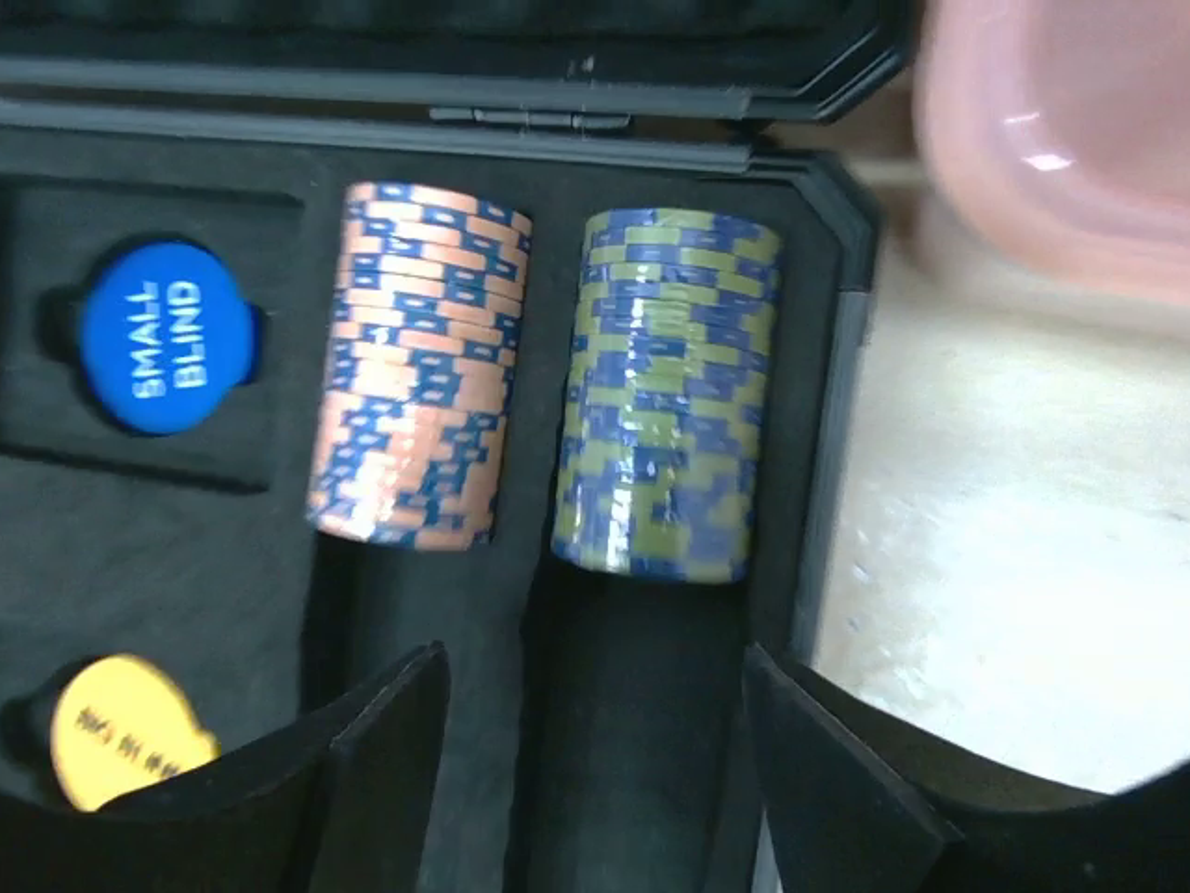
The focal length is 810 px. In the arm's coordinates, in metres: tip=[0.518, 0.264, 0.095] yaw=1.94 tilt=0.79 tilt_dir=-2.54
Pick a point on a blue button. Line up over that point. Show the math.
Blue button: pixel (168, 317)
Spot straight below the gripper: (631, 621)
Gap right in the image ≈ -0.117 m
Gap up in the image ≈ 0.073 m
Image right, in the arm's axes = (cos(yaw), sin(yaw)) = (cos(1.94), sin(1.94)) = (-0.361, 0.933)
Image up, in the arm's axes = (-sin(yaw), cos(yaw)) = (-0.933, -0.361)
Move = gap right × image right + gap up × image up = -0.117 × (-0.361, 0.933) + 0.073 × (-0.933, -0.361) = (-0.026, -0.136) m
New position = tip + move = (0.518, 0.264) + (-0.026, -0.136) = (0.492, 0.128) m
Distance to move = √((-0.026)² + (-0.136)²) = 0.138 m
Already lined up (within 0.02 m)? 0.138 ≥ 0.02, so no
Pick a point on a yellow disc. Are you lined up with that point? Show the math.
Yellow disc: pixel (131, 739)
Spot straight below the gripper: (631, 621)
Gap right in the image ≈ -0.133 m
Gap up in the image ≈ -0.035 m
Image right, in the arm's axes = (cos(yaw), sin(yaw)) = (cos(1.94), sin(1.94)) = (-0.361, 0.933)
Image up, in the arm's axes = (-sin(yaw), cos(yaw)) = (-0.933, -0.361)
Move = gap right × image right + gap up × image up = -0.133 × (-0.361, 0.933) + (-0.035) × (-0.933, -0.361) = (0.081, -0.111) m
New position = tip + move = (0.518, 0.264) + (0.081, -0.111) = (0.599, 0.153) m
Distance to move = √(0.081² + (-0.111)²) = 0.137 m
Lined up (within 0.02 m)? 0.137 ≥ 0.02, so no
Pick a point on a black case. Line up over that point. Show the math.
Black case: pixel (119, 540)
Spot straight below the gripper: (631, 621)
Gap right in the image ≈ -0.118 m
Gap up in the image ≈ 0.018 m
Image right, in the arm's axes = (cos(yaw), sin(yaw)) = (cos(1.94), sin(1.94)) = (-0.361, 0.933)
Image up, in the arm's axes = (-sin(yaw), cos(yaw)) = (-0.933, -0.361)
Move = gap right × image right + gap up × image up = -0.118 × (-0.361, 0.933) + 0.018 × (-0.933, -0.361) = (0.026, -0.117) m
New position = tip + move = (0.518, 0.264) + (0.026, -0.117) = (0.544, 0.147) m
Distance to move = √(0.026² + (-0.117)²) = 0.120 m
Already lined up (within 0.02 m)? 0.120 ≥ 0.02, so no
